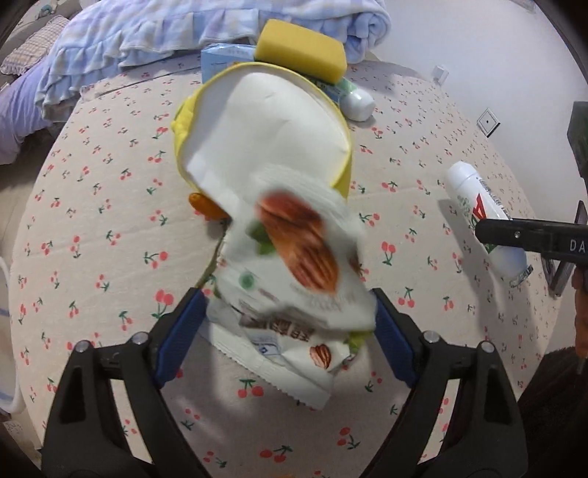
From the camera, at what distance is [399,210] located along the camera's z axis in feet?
0.56

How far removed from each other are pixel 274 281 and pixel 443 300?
14.1cm

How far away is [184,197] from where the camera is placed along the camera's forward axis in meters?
0.15

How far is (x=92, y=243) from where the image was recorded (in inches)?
4.67

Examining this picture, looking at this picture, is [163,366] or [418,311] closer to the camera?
[163,366]

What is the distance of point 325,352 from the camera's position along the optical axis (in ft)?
0.30

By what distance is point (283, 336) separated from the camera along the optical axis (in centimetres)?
9.4

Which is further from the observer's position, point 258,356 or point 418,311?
point 418,311

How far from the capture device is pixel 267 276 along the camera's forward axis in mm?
85

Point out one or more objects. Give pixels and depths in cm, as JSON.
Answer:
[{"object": "white snack wrapper", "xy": [294, 287], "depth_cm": 8.3}, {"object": "crushed yellow paper bowl", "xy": [265, 121], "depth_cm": 9.0}]

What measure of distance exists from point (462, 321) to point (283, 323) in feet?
0.50

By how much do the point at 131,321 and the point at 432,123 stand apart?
42.5cm

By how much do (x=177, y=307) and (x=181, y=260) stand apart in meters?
0.04

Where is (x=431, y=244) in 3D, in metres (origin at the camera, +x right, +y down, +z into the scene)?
(0.122, 0.011, 0.160)

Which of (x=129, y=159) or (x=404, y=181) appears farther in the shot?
(x=404, y=181)

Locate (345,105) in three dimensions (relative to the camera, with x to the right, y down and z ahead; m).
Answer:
(0.065, -0.136, 0.211)

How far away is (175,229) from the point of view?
135mm

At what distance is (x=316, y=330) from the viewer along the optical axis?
0.303 feet
